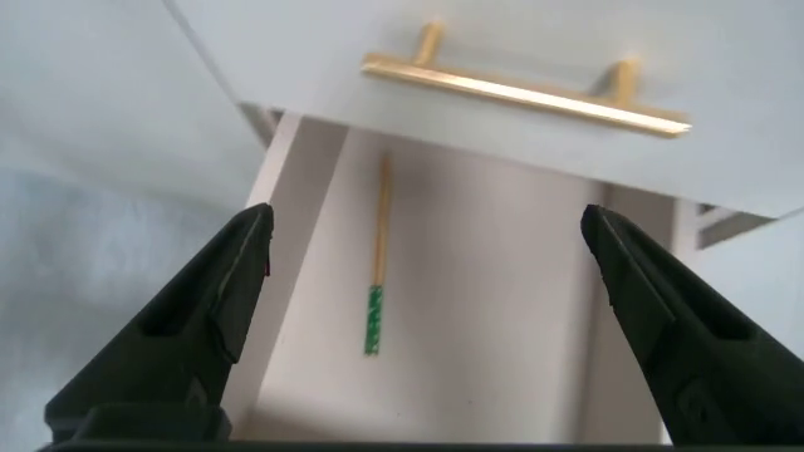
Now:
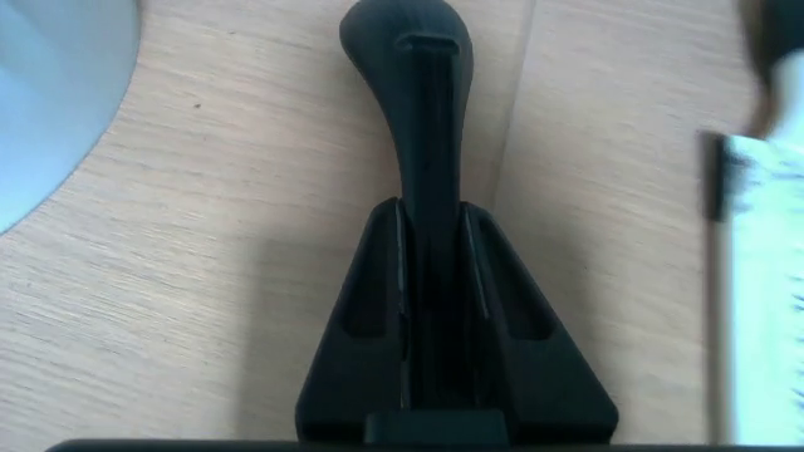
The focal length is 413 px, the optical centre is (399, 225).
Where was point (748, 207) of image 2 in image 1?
out of view
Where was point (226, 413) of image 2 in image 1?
out of view
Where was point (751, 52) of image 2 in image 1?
out of view
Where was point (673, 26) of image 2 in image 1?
out of view
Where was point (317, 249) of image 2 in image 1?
out of view
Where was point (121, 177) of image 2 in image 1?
out of view
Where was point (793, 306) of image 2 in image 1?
out of view
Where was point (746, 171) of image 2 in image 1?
out of view
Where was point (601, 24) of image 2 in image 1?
out of view
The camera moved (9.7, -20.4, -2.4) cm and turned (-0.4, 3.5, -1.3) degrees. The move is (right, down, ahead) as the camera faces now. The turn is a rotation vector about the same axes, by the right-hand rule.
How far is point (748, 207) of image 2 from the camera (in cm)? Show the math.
Match in image 1: out of view, so can't triangulate
Depth ~ 12.7 cm
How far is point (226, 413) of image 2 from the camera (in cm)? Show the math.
Match in image 1: out of view, so can't triangulate
Depth ~ 13.4 cm
